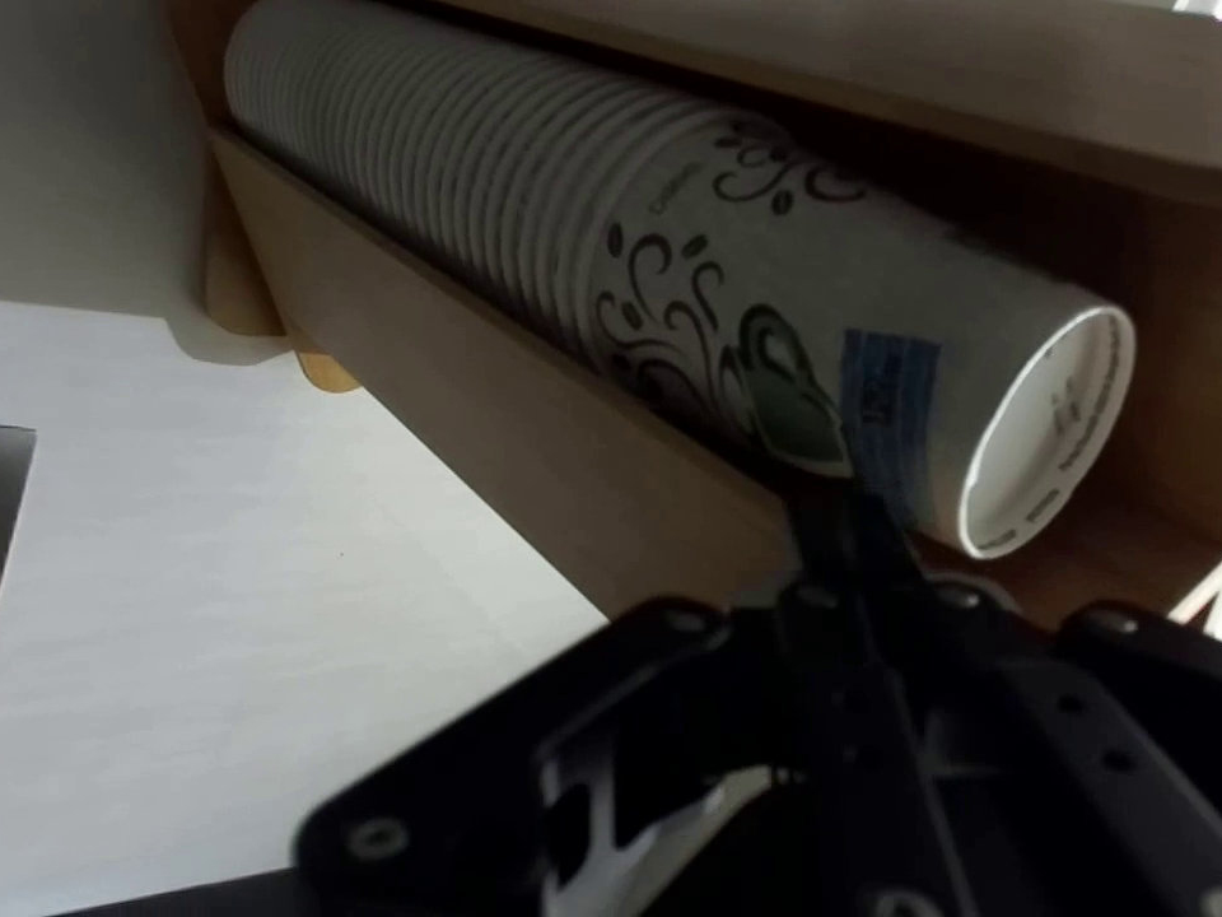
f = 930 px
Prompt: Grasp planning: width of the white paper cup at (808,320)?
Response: That'd be about 6.2 cm.

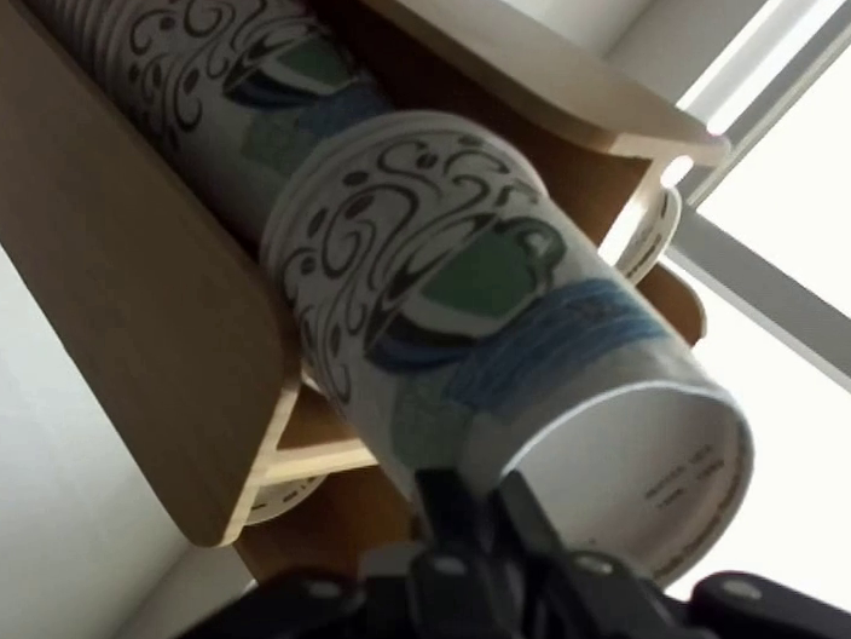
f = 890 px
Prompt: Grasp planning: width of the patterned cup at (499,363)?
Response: That'd be about 6.3 cm.

